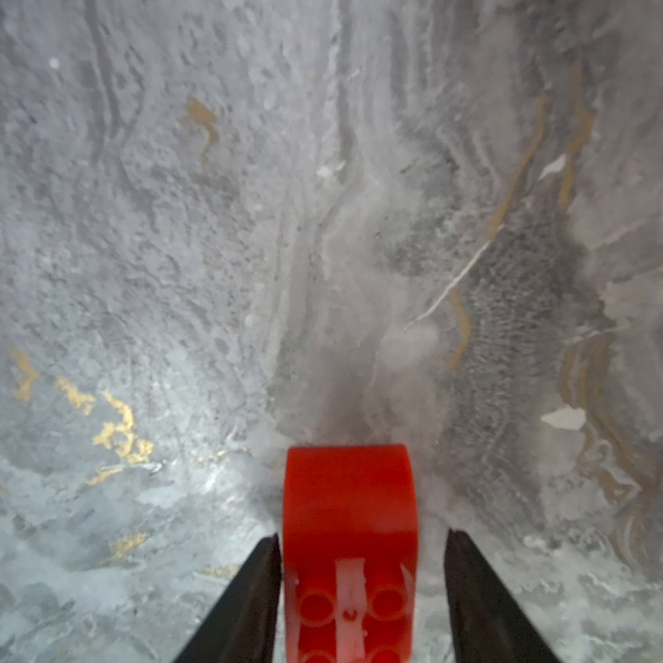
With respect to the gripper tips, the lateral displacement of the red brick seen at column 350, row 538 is 3 mm left.
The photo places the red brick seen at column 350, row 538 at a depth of 80 mm.
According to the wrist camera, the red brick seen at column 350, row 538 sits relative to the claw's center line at 16 mm up.
